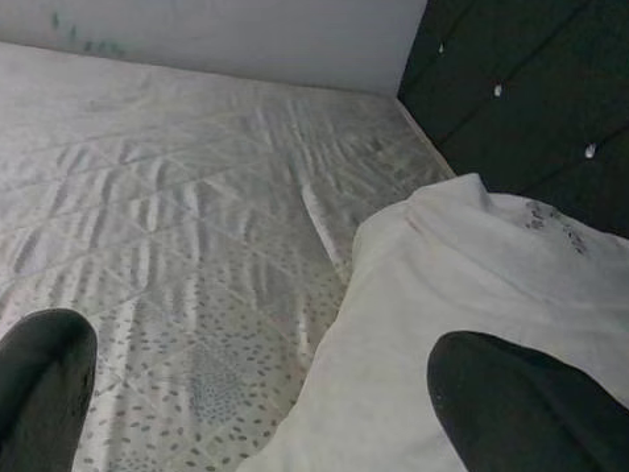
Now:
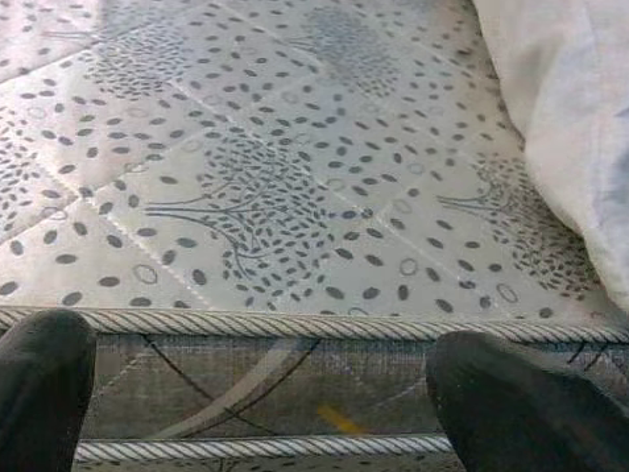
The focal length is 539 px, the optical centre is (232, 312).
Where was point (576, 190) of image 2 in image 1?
out of view
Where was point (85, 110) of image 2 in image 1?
out of view
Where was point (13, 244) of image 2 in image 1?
out of view
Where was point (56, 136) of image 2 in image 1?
out of view
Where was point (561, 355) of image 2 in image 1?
out of view
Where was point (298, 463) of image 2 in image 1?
out of view
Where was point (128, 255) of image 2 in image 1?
out of view
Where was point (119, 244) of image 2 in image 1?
out of view
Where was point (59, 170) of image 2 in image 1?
out of view
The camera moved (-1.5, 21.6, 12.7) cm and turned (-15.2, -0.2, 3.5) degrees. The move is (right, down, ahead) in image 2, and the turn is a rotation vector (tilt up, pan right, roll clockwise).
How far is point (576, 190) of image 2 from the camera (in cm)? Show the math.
In image 1: out of view, so can't triangulate
Depth ≈ 24.1 cm
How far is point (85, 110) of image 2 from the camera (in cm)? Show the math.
In image 1: out of view, so can't triangulate
Depth ≈ 30.2 cm
